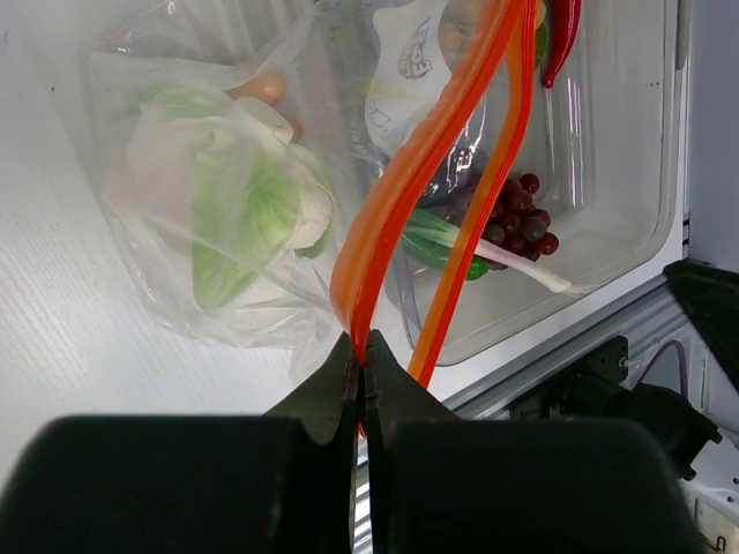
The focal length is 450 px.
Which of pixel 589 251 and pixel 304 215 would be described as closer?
pixel 304 215

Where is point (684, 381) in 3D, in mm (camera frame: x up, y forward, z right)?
(-159, 705, 495)

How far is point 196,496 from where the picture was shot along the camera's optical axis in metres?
0.029

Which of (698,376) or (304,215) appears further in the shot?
(698,376)

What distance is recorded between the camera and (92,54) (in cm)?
27.4

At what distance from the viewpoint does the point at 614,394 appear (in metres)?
0.503

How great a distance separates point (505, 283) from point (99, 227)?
34.3 centimetres

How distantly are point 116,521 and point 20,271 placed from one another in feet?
1.087

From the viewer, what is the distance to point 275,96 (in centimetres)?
31.7

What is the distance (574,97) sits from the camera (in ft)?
1.476

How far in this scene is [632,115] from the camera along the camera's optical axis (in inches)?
17.12

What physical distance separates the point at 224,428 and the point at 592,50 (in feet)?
1.741

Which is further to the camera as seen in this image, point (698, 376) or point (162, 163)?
point (698, 376)

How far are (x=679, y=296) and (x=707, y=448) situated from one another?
29.2cm

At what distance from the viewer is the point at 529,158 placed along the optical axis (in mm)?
446

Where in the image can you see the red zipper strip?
(388, 214)

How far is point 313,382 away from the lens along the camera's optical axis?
0.316ft

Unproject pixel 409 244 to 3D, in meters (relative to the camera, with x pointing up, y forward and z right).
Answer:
(0.031, 0.375, 0.032)

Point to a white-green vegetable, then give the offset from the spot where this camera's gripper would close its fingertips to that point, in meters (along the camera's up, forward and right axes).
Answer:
[249, 196], offset (0.076, 0.151, -0.079)
